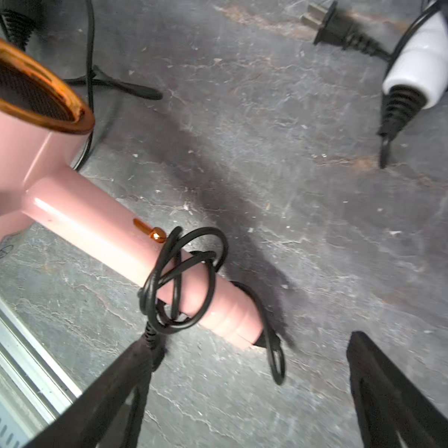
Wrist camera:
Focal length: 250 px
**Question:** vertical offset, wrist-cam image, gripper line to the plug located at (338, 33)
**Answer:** Up: 0.118 meters

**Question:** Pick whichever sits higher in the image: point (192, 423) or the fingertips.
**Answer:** The fingertips

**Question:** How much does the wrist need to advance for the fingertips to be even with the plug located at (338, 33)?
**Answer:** Approximately 0.161 meters

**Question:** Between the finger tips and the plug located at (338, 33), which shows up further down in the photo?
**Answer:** The finger tips

